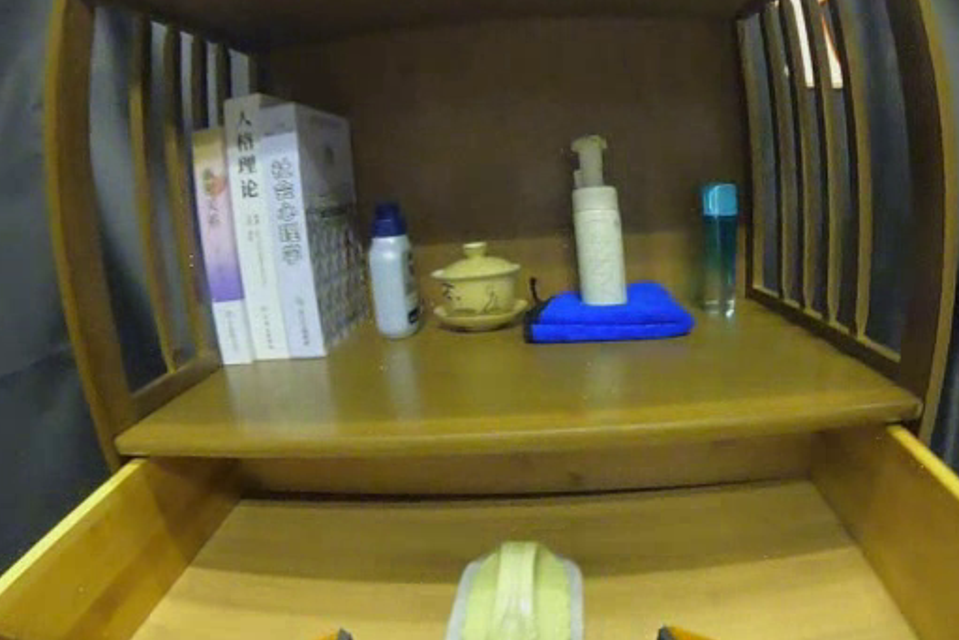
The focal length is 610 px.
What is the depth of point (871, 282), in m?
0.40
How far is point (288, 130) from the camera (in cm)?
45.1
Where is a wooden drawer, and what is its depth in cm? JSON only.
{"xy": [843, 567], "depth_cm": 34.7}
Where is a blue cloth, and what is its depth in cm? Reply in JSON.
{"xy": [652, 318], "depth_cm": 50.0}
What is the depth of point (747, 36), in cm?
50.4
